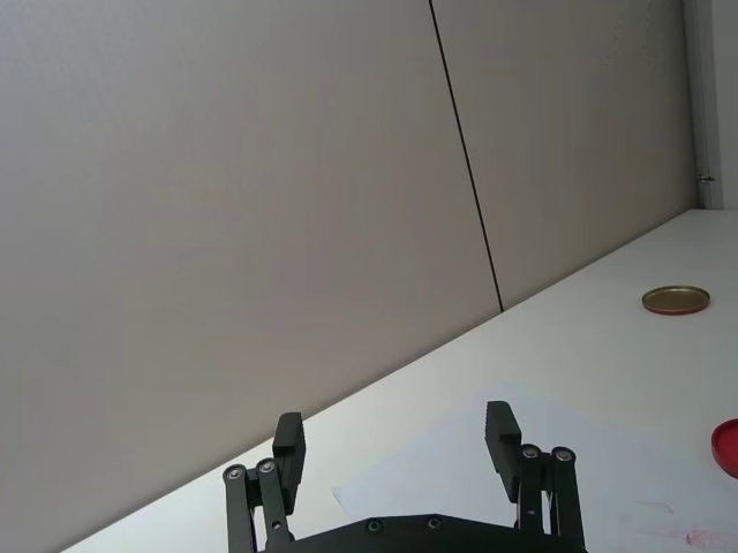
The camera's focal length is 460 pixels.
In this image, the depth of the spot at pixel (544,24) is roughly 59 centimeters.
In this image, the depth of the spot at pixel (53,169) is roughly 37 centimeters.
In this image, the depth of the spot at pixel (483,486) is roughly 34 centimeters.
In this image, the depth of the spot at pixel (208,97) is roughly 42 centimeters.
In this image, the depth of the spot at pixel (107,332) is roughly 40 centimeters.
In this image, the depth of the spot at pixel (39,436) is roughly 39 centimeters.
